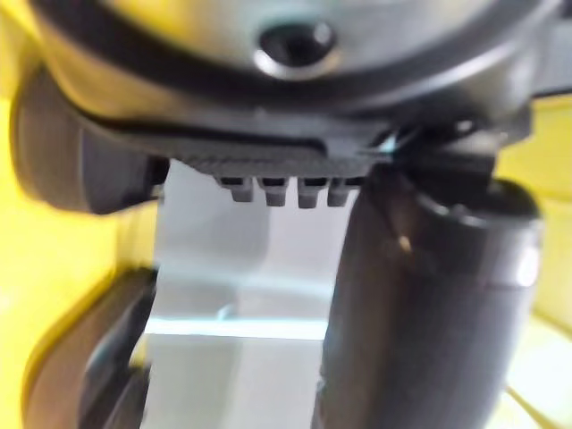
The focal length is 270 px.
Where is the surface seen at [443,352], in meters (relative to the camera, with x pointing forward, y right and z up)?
(0.047, 0.026, -0.022)

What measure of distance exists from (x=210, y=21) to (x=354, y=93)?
0.86 inches

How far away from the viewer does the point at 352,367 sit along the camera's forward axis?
60mm

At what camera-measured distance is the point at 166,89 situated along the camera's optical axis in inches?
1.54

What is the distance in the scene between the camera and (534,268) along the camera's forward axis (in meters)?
0.044

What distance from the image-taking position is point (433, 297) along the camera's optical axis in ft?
0.152

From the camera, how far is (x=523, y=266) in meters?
0.043

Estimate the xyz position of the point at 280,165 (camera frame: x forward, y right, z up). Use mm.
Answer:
(59, -4, 14)

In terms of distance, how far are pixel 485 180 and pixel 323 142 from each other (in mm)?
30

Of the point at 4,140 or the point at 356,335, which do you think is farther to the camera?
the point at 4,140

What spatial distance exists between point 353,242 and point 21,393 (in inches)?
12.18

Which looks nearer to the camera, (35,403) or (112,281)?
(35,403)

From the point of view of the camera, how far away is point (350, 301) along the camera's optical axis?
0.061 meters

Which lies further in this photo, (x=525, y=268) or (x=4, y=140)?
(x=4, y=140)

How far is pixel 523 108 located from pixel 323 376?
7.5 centimetres

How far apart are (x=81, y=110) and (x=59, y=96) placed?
173 mm

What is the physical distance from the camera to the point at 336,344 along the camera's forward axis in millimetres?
66

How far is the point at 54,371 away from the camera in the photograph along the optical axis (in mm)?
227

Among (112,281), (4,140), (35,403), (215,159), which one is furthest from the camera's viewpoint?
(112,281)

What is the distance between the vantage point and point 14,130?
0.169m

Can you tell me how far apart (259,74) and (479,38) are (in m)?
0.030

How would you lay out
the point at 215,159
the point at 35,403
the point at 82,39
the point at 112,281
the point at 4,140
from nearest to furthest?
the point at 82,39 < the point at 215,159 < the point at 4,140 < the point at 35,403 < the point at 112,281

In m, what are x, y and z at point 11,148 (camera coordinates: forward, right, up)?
(0.172, -0.189, 0.052)
